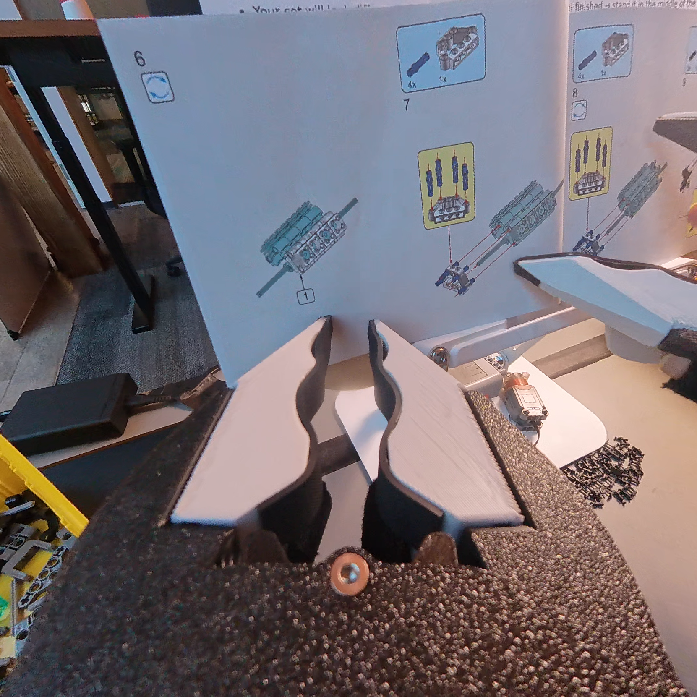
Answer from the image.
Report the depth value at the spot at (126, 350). ~149.8 centimetres
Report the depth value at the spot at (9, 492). ~28.1 centimetres
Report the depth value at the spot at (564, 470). ~28.5 centimetres
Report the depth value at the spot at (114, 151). ~354.6 centimetres
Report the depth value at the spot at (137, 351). ~148.8 centimetres
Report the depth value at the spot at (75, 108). ~275.0 centimetres
